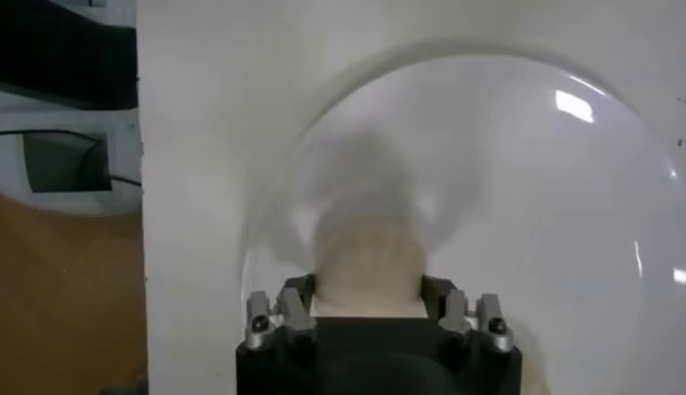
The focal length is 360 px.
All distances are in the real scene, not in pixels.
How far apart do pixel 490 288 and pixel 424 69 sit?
0.523 feet

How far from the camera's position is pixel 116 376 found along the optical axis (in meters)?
0.927

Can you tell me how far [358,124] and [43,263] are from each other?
3.496 ft

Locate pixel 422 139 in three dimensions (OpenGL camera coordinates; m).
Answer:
(0.055, 0.040, -0.245)

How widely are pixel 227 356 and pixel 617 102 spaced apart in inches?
12.70

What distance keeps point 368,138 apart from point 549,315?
7.18 inches

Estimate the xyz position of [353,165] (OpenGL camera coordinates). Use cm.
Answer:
(0.7, 2.2, -24.1)

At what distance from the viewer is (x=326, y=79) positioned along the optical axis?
0.834 feet

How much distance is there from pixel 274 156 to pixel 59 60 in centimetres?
62.1

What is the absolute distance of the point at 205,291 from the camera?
0.250 metres

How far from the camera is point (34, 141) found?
741 mm

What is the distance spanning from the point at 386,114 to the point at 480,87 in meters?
0.067

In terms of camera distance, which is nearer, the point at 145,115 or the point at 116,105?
the point at 145,115

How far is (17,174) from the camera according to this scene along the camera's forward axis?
74.7 centimetres

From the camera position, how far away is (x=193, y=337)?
24.9 cm

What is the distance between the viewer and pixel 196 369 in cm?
24.9

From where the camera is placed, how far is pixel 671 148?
0.846 feet

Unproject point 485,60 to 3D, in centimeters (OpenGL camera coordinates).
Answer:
(9.6, 9.2, -23.8)

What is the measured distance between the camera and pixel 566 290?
0.832ft

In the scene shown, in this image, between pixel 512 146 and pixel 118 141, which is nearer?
pixel 512 146
